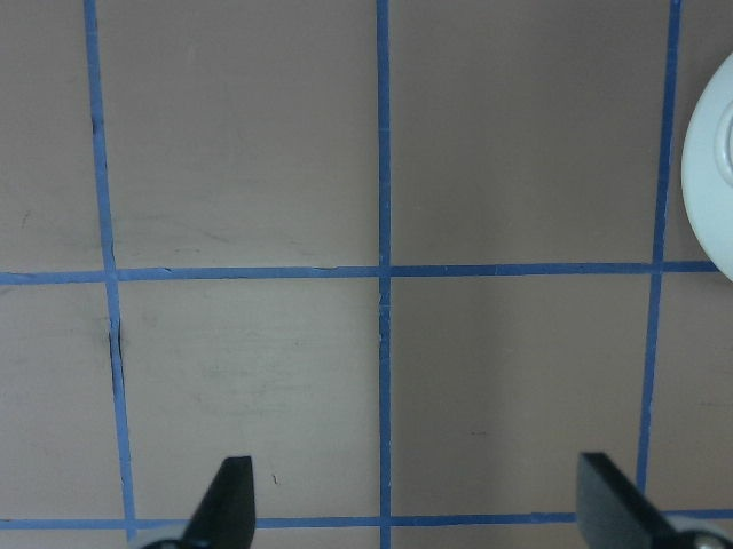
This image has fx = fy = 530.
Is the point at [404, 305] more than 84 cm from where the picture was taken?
No
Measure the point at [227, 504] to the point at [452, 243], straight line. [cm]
Just about 36.7 cm.
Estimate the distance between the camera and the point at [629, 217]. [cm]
It's roughly 46.1 cm from the lens.
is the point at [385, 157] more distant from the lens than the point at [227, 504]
Yes
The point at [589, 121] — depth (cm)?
Roughly 44.8 cm from the viewpoint.
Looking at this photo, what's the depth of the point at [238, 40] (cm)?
43.7 cm from the camera.
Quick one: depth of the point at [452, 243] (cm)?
The point at [452, 243] sits about 46.3 cm away.
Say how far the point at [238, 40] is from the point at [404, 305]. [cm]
The distance is about 26.4 cm.
